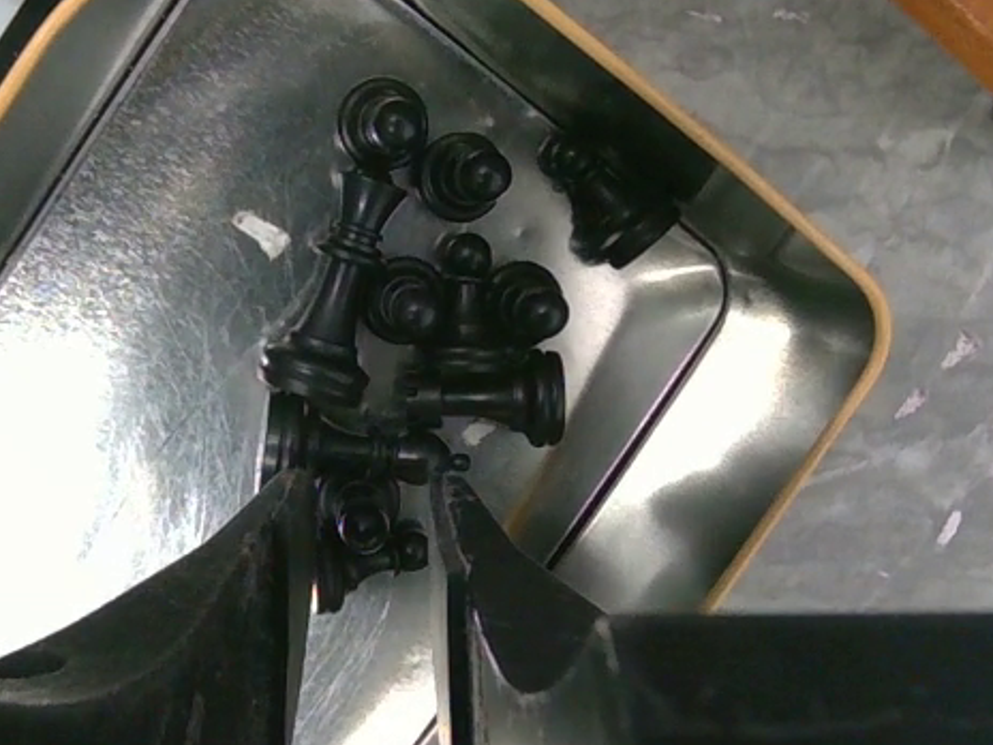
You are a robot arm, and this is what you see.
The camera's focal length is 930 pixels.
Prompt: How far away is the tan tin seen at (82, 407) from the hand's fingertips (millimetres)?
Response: 55

